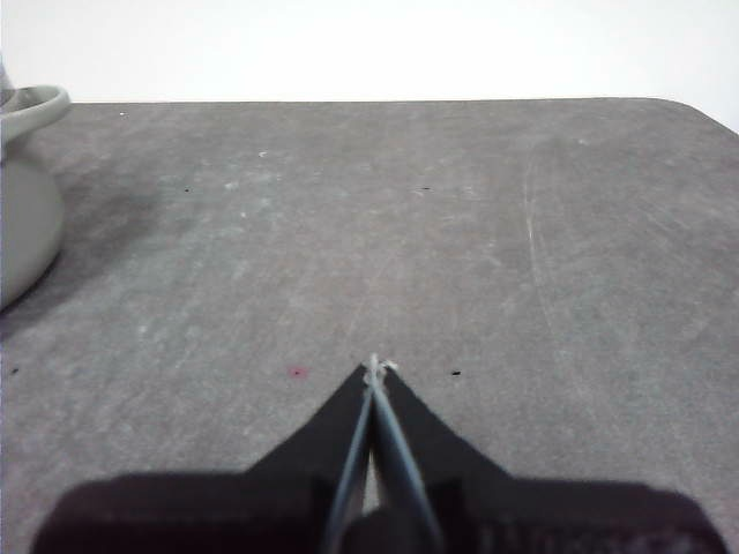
[request] Tell me whether the spot at [499, 471] is closer to the camera than the spot at [229, 338]. (Y/N)
[reply] Y
[request] Tell me whether the spot at [361, 20] is closer to the camera than the spot at [155, 447]. (Y/N)
[reply] N
[request] Tell me whether the spot at [652, 186] is closer to the camera than the spot at [142, 241]. (Y/N)
[reply] N
[request] What is the depth value of the spot at [566, 380]?
[reply] 0.28 m
[request] Compute the norm of the vector from the spot at [499, 471] to the spot at [142, 241].
[reply] 0.38 m
[request] Kindly provide the distance between the spot at [652, 186] and the spot at [229, 338].
[reply] 0.40 m
